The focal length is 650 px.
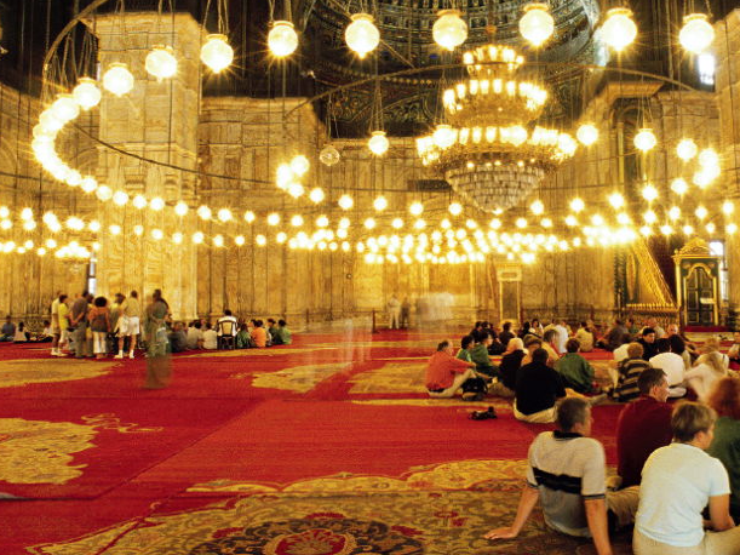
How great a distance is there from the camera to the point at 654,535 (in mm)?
2250

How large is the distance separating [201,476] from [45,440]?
1.70m

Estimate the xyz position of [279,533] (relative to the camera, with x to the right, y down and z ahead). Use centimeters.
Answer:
(-37, 109, 292)

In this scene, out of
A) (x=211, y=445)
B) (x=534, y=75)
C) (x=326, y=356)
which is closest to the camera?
(x=211, y=445)

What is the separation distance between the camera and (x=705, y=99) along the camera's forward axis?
1464 cm

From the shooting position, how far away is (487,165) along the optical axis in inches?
381

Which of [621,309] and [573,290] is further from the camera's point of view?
[573,290]

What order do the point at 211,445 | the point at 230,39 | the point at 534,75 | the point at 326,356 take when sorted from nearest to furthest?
the point at 211,445
the point at 326,356
the point at 230,39
the point at 534,75

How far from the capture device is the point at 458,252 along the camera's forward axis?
1986 centimetres

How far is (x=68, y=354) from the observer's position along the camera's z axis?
1162cm

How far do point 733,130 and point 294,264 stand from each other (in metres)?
10.4

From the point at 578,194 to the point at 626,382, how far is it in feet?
45.7

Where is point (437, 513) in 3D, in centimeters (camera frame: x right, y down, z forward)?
(33, 110, 309)

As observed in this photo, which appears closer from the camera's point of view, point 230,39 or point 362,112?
point 230,39

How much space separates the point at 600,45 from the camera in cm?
1736

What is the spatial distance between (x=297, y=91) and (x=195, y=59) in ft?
14.1

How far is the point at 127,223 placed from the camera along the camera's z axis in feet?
39.7

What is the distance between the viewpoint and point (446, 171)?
33.9 feet

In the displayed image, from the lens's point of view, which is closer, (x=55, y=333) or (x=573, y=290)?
(x=55, y=333)

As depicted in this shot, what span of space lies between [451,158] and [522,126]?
1183 millimetres

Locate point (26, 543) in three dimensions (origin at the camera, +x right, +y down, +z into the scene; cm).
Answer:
(-141, 109, 296)

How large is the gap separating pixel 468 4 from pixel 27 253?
14546 mm

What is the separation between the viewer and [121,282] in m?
12.2
